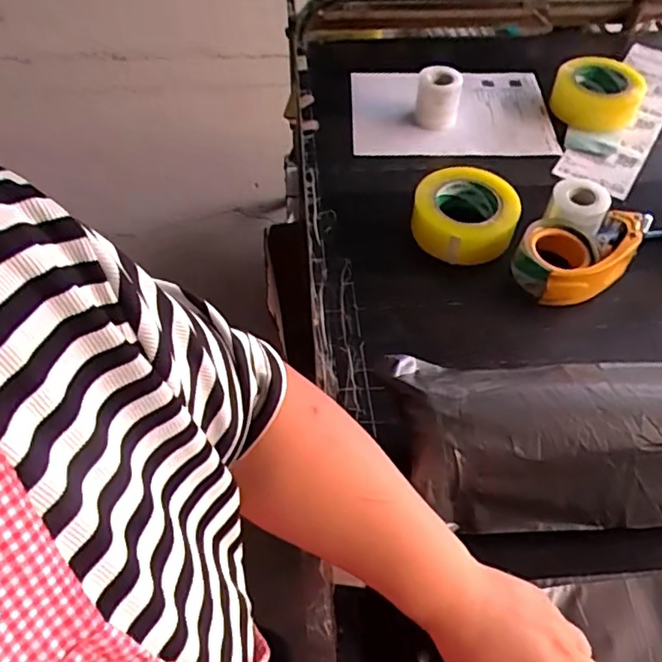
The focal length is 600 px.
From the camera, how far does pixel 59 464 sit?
0.213 meters

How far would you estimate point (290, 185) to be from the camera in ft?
5.530

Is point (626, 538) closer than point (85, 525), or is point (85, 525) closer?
point (85, 525)

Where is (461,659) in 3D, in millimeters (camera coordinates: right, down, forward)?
(89, 225, 412)

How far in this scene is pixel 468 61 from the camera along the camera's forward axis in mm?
1111

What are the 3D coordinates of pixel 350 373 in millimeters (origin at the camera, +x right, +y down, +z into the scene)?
(21, 45, 639)

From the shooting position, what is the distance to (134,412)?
0.259m

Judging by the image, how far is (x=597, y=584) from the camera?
1.650ft

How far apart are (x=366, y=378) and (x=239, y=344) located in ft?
0.904

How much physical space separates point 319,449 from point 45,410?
219 mm

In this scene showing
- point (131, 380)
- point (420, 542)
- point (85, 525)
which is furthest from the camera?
point (420, 542)

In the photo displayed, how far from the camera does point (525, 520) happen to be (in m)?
0.511

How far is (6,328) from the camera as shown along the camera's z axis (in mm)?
203

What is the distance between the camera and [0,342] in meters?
0.200

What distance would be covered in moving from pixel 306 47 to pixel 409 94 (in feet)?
0.730

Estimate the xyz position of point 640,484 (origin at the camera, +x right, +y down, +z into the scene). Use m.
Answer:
(0.262, 0.130, 0.509)

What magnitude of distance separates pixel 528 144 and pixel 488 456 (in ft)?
1.791

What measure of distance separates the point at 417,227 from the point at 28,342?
0.604 meters

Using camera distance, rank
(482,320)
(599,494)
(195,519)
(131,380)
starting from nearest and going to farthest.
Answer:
(131,380), (195,519), (599,494), (482,320)

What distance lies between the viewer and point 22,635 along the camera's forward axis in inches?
7.56

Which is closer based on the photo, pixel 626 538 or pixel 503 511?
pixel 503 511

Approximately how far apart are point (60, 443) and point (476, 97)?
912mm

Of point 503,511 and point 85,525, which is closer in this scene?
point 85,525
